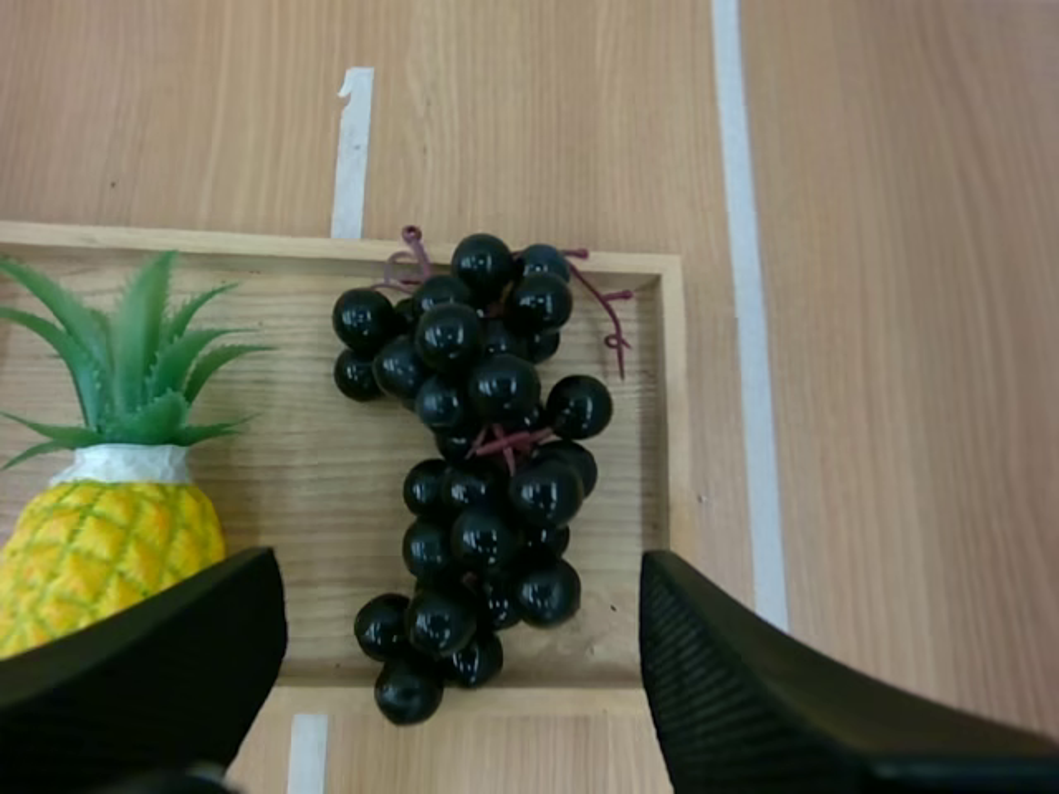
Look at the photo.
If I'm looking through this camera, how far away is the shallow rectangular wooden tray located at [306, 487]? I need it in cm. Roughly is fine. 23
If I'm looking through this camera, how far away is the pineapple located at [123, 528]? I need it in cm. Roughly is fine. 17
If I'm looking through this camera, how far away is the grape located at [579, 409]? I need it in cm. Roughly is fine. 20
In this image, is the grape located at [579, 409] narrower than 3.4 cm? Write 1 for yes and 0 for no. 1
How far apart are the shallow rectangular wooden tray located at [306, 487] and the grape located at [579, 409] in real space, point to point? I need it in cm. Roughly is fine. 10
